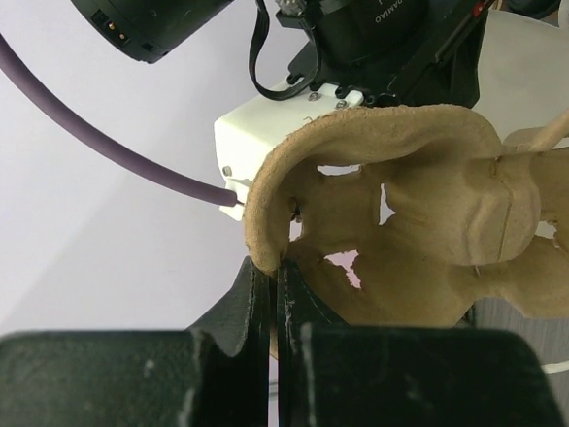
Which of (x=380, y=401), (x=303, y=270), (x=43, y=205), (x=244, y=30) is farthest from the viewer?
(x=244, y=30)

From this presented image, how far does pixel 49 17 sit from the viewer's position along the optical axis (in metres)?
0.58

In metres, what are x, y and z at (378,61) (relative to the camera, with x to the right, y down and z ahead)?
(0.044, -0.071, 0.177)

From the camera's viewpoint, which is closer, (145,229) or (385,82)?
(385,82)

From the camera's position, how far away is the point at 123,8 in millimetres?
143

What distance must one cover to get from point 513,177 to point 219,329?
0.14 m

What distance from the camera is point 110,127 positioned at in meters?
0.63

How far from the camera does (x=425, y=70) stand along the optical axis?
17.9 centimetres

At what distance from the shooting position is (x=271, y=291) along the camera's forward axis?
109mm

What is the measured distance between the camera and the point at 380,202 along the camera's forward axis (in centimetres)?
16.9

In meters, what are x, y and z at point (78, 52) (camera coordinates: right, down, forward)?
(-0.327, -0.254, 0.596)

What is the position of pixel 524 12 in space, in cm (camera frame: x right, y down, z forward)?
(26.8, -22.5, 42.4)

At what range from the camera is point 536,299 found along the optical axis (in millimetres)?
173

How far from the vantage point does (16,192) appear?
0.60m

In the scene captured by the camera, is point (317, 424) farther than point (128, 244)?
No

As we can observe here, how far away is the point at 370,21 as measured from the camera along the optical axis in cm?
16.3

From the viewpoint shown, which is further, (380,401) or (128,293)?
(128,293)

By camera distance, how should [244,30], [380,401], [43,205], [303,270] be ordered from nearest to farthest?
1. [380,401]
2. [303,270]
3. [43,205]
4. [244,30]

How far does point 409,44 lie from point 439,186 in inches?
2.70

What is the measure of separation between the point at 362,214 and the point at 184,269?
583 mm

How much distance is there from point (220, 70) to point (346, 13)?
1.784 feet

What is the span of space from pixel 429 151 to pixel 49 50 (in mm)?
649

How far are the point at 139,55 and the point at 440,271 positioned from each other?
0.16 metres
